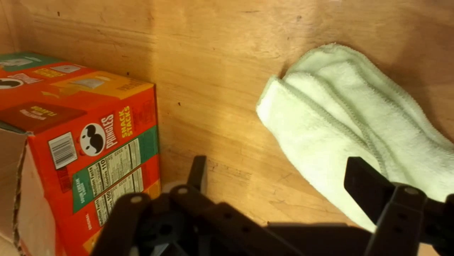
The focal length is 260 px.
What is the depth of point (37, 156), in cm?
24.1
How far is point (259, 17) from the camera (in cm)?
27.4
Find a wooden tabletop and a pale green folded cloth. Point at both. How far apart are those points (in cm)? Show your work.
Wooden tabletop: at (212, 71), depth ≈ 32.2 cm
Pale green folded cloth: at (351, 131), depth ≈ 23.5 cm
Offset in the image plane ≈ 15.0 cm
Depth offset = 32.2 - 23.5 = 8.7 cm
Straight-line distance = sqrt(offset in the image plane^2 + depth offset^2) = sqrt(15.0^2 + 8.7^2) = 17.3 cm
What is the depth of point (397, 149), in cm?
22.3
